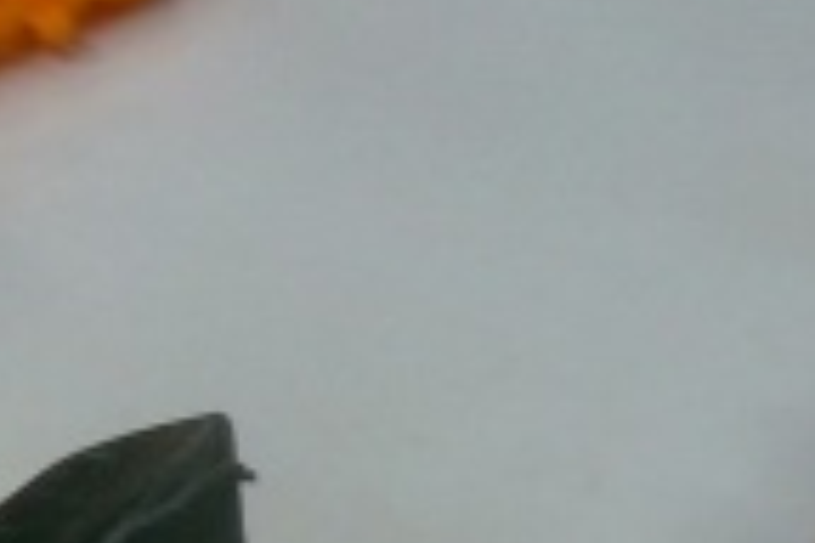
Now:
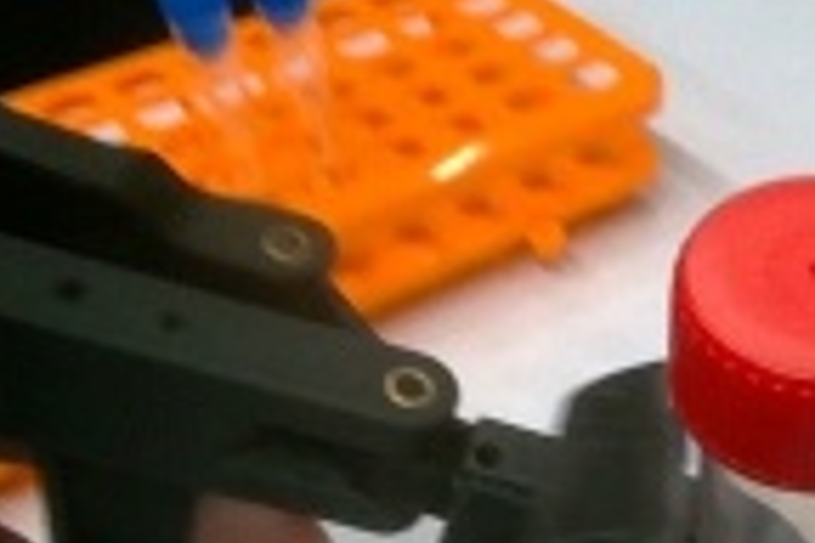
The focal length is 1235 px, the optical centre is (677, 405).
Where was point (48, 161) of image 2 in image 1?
moved
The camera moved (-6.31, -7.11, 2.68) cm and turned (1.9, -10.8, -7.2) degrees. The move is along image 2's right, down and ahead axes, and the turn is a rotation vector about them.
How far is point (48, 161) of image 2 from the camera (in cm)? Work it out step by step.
Match in image 1: it moved, so can't triangulate
Estimated depth: about 12.7 cm
